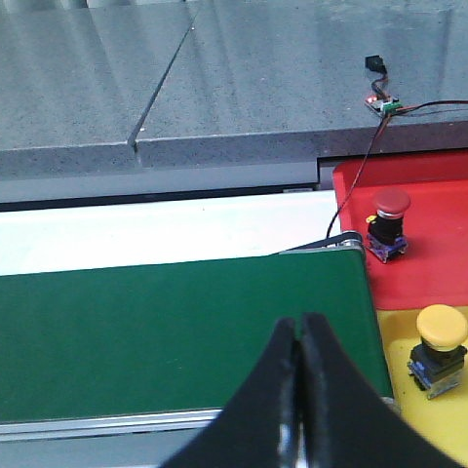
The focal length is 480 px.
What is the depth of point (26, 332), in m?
0.40
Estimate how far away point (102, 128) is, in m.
0.60
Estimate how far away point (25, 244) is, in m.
0.59
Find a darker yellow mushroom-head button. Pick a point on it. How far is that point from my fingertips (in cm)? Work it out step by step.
Where the fingertips would meet: pixel (304, 353), depth: about 11.7 cm
Darker yellow mushroom-head button: pixel (442, 326), depth: about 35.9 cm
Ahead = object depth - fingertip depth = 35.9 - 11.7 = 24.2 cm
Right of the fingertips: about 10.5 cm
Down from the fingertips: about 4.5 cm
Distance = sqrt(ahead^2 + right^2 + down^2) = sqrt(24.2^2 + 10.5^2 + 4.5^2) = 26.8 cm
